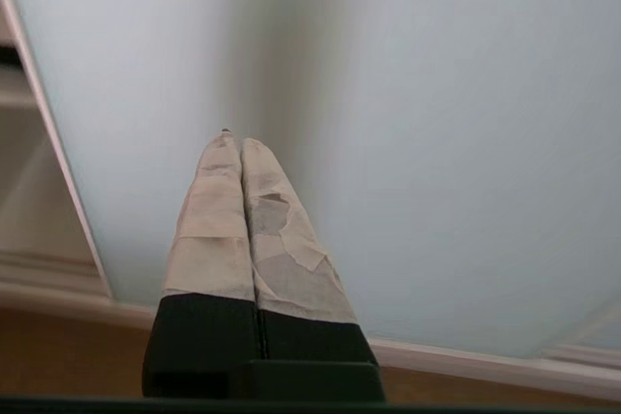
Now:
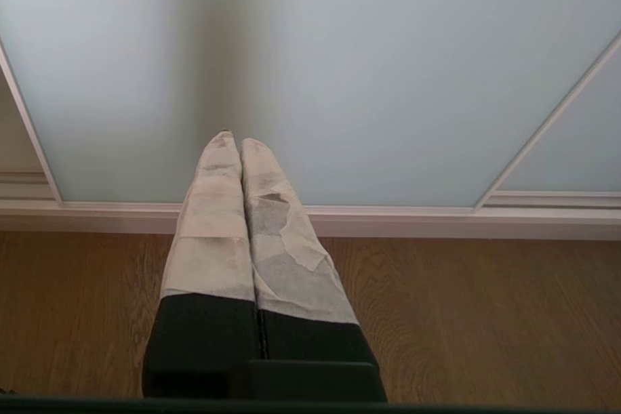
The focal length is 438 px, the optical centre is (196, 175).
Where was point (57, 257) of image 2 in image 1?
[105, 348]
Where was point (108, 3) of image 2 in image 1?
[175, 164]
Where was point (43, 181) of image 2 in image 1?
[99, 273]
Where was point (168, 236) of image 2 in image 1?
hidden
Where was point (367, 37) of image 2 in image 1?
[418, 208]
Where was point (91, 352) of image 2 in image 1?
out of view
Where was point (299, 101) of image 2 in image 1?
[347, 250]
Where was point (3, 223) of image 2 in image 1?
[59, 308]
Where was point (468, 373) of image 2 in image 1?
out of view
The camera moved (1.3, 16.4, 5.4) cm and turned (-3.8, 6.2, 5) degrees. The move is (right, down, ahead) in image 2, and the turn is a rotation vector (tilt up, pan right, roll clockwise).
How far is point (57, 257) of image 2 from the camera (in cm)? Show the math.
Match in image 1: (105, 348)
Lens distortion: small
With the camera's turn undone = (105, 348) rotated by (3.8, -6.2, -5) degrees = (72, 329)
Disparity in y = 329 − 257 = 72 px
Pixels from centre = 329 − 175 = 154 px
Depth = (focal length × move down − pixels from centre × move ahead) / disparity = (438 × 16.4 − 154 × 5.4) / 72 = (7183.2 − 831.6) / 72 = 6351.6 / 72 = 88.2 cm
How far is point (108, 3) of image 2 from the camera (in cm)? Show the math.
Match in image 1: (175, 164)
Lens distortion: small
With the camera's turn undone = (175, 164) rotated by (3.8, -6.2, -5) degrees = (125, 139)
Disparity in y = 139 − 3 = 136 px
Pixels from centre = 139 − 175 = -36 px
Depth = (focal length × move down − pixels from centre × move ahead) / disparity = (438 × 16.4 − (-36) × 5.4) / 136 = (7183.2 − (-194.4)) / 136 = 7377.6 / 136 = 54.2 cm
